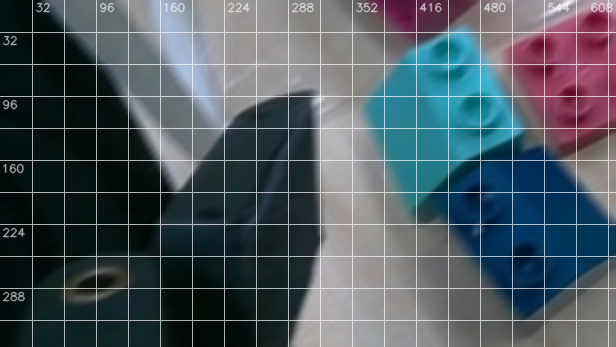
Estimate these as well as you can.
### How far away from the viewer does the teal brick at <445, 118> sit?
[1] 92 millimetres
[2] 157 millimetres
2

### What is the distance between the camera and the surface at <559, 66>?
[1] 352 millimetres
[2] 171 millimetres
2

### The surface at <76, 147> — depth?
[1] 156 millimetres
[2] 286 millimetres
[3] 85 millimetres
2

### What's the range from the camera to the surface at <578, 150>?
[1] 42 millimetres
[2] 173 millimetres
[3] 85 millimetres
2

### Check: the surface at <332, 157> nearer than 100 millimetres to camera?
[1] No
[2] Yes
1

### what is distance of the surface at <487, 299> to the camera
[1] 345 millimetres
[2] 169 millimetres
2

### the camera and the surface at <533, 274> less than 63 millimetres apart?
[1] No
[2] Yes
1

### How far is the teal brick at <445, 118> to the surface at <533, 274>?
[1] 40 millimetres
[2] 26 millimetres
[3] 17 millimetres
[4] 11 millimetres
1

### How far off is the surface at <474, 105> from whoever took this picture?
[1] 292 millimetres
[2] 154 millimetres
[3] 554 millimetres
2

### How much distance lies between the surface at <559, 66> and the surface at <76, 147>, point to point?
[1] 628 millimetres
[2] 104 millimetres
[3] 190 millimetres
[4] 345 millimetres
3

